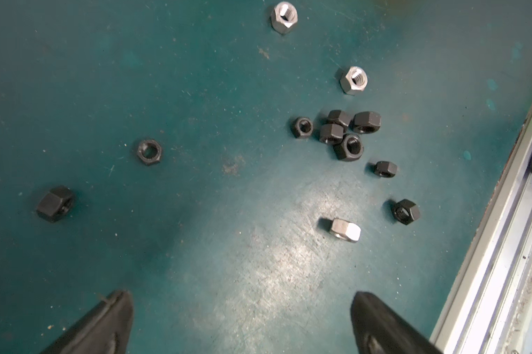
In the image, to move the silver nut at pixel column 284, row 15 to the small black nut at pixel column 349, row 149, is the direction down or up?
down
Left or right in the image: which way should the small black nut at pixel column 349, row 149 be moved to line up with the gripper?
left
Is moving the gripper left a move toward the silver nut at pixel column 284, row 15? Return a boolean.
false
